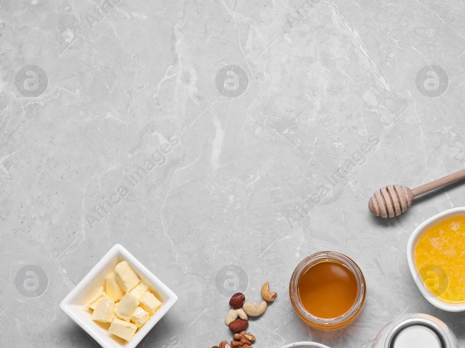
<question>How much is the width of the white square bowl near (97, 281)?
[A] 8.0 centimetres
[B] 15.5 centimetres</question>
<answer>[A]</answer>
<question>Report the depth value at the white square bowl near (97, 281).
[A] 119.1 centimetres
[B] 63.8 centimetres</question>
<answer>[B]</answer>
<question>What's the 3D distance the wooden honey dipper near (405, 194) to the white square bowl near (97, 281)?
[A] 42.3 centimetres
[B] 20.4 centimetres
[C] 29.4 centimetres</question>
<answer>[C]</answer>
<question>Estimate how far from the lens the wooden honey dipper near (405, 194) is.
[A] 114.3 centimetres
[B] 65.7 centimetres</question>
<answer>[B]</answer>
